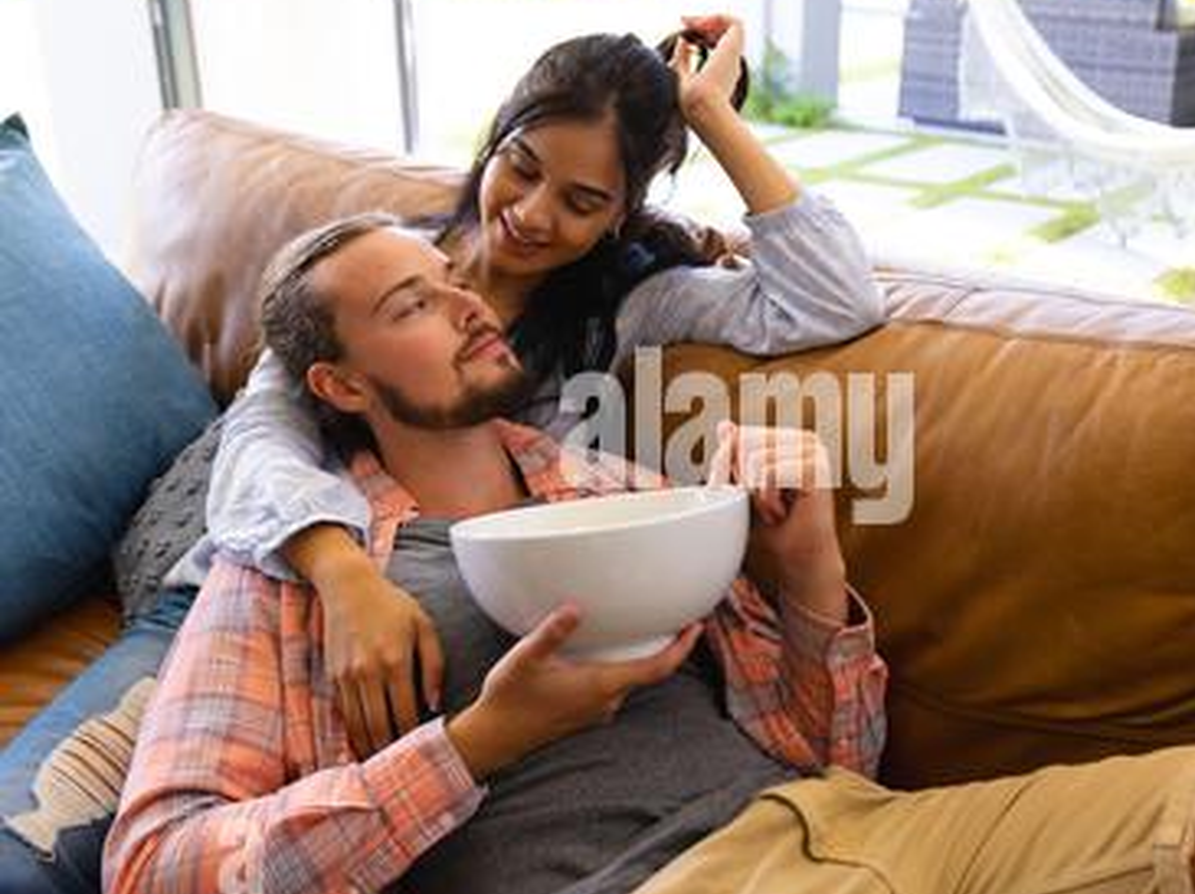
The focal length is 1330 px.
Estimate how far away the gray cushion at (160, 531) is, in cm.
137.0
